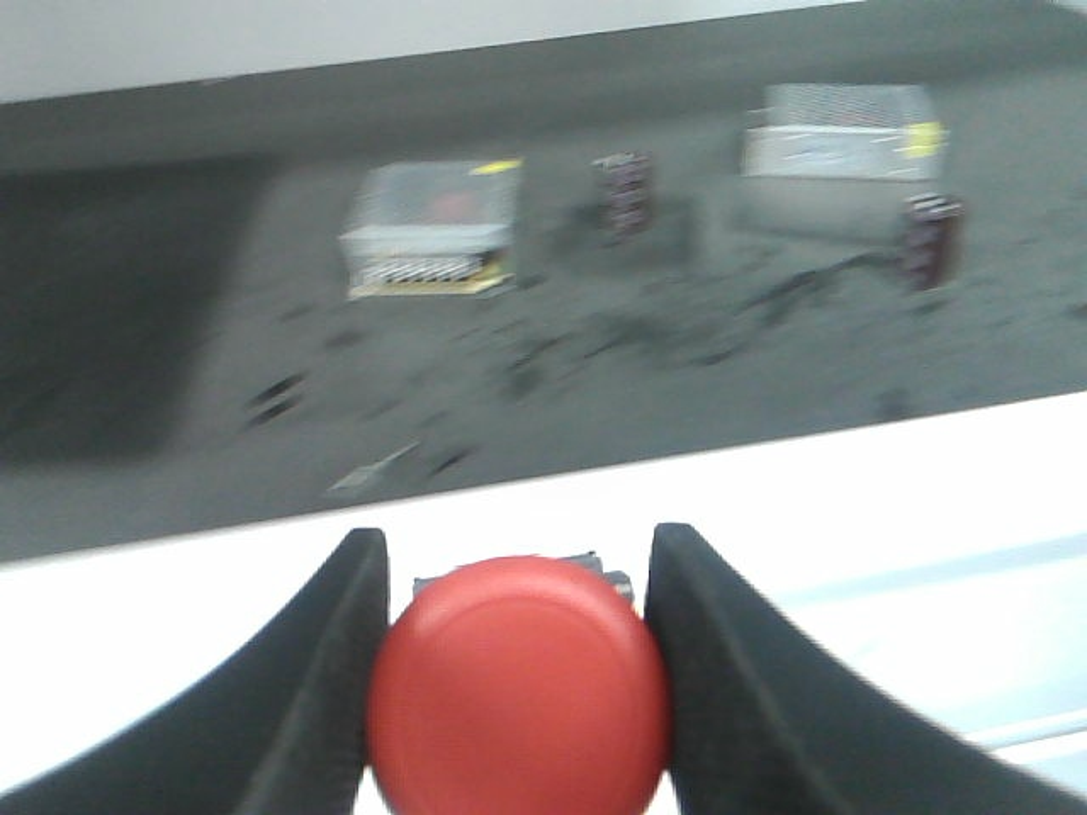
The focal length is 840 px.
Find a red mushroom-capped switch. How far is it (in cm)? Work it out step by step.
Location: (518, 700)
Opposite edges: (371, 685), (666, 685)
Size in pixels = 666 - 371 = 295 px
Real size ≈ 2.8 cm
Distance from the camera = focal length × real size / size in pixels = 840 × 2.8 / 295 = 8.0 cm
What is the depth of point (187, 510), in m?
0.402
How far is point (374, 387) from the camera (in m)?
0.469
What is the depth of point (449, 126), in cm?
78.2
